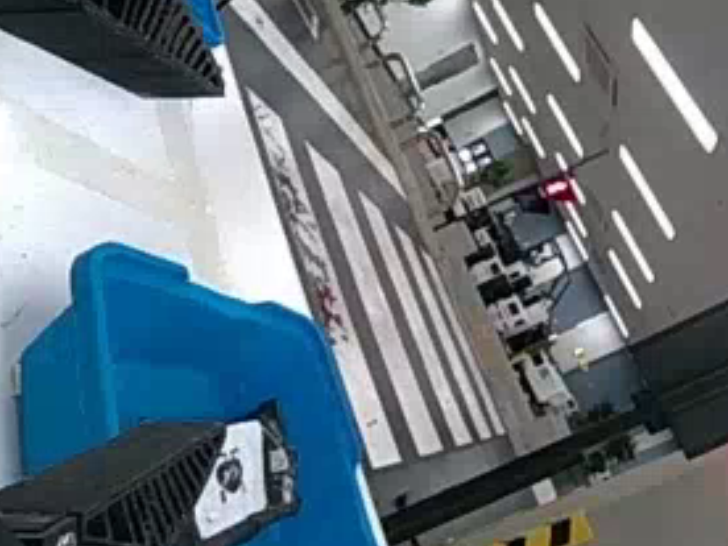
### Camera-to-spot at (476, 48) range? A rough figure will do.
7.9 m

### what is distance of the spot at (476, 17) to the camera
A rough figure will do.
7.8 m

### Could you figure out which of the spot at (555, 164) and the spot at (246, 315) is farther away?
the spot at (555, 164)

